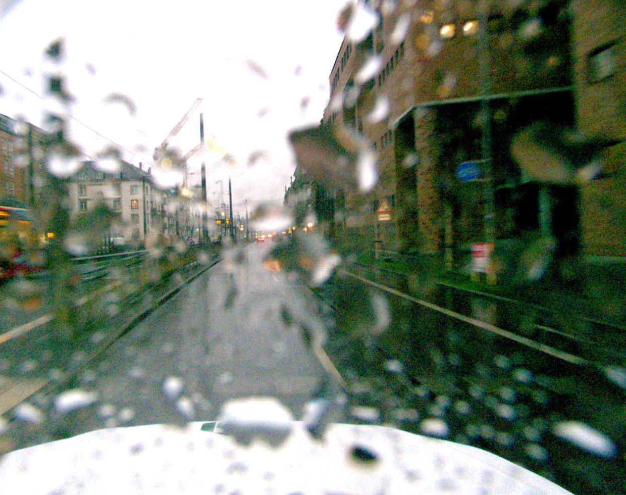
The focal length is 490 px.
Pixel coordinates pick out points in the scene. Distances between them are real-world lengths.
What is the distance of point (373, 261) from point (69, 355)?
21.8 metres

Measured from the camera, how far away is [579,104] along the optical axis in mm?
20234

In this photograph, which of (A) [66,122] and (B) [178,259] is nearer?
(A) [66,122]

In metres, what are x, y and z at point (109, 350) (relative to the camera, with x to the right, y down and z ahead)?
(-2.94, 1.45, 6.63)

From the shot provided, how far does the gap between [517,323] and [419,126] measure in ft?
42.5

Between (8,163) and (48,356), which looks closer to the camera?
(48,356)

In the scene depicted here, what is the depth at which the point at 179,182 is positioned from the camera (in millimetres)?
22933

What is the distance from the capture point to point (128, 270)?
1049cm

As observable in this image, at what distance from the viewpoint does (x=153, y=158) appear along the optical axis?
1873 cm

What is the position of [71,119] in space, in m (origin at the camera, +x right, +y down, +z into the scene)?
(-3.76, -1.95, 7.00)

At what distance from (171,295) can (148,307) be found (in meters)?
2.08

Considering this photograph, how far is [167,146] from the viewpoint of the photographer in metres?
18.8

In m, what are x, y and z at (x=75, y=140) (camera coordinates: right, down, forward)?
(-3.72, -1.64, 7.06)

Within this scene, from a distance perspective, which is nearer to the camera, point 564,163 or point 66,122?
point 66,122

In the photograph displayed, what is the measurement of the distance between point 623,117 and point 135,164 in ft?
56.5

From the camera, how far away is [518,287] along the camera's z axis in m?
14.7

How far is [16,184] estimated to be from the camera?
209ft

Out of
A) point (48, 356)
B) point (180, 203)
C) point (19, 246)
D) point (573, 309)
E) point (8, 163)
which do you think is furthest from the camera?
point (8, 163)

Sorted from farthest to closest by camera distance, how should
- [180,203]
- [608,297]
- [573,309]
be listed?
[180,203]
[608,297]
[573,309]

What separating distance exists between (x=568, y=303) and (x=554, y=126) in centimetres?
2280

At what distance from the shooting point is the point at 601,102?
61.7ft

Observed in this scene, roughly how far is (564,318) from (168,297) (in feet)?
28.1

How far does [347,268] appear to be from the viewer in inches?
1066
